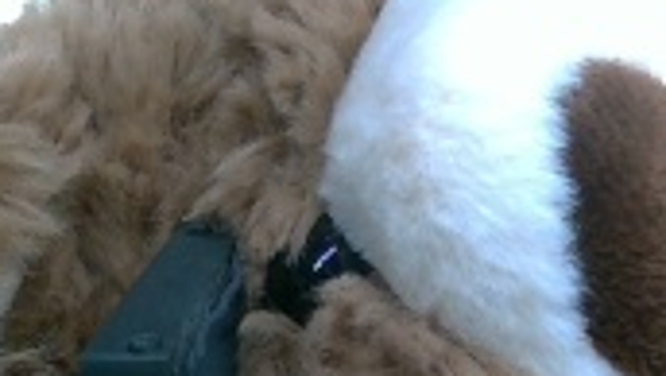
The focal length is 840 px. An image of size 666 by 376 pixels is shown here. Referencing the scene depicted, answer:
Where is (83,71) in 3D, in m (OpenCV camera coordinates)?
(-0.030, -0.014, 0.108)

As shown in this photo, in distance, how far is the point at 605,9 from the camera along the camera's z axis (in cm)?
8.8

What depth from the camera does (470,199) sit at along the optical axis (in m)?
0.081

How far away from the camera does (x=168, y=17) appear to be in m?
0.111

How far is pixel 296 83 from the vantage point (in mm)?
102

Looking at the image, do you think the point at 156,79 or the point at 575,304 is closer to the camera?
the point at 575,304

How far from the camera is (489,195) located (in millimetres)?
81

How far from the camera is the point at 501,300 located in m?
0.081

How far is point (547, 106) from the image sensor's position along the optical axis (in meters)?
0.083

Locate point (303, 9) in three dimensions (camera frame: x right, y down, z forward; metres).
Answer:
(-0.003, -0.022, 0.107)

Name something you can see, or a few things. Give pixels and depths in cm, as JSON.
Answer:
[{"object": "white muzzle", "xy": [513, 156], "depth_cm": 8.1}]

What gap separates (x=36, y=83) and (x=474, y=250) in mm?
56

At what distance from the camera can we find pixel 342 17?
10.6 cm

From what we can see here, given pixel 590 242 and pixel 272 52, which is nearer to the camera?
pixel 590 242

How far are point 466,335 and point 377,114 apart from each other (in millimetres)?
25

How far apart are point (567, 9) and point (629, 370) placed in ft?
0.125
